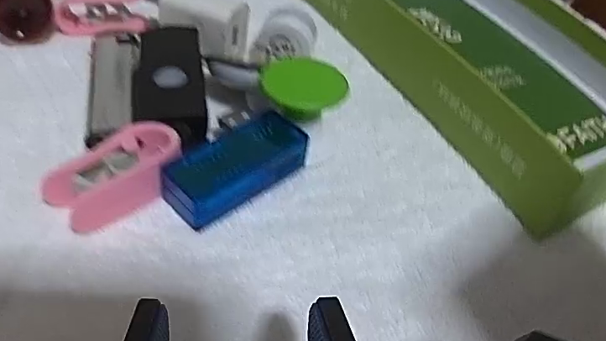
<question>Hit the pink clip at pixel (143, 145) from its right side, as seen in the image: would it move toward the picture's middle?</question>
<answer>no</answer>
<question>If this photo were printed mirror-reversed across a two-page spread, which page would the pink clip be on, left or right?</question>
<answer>right</answer>
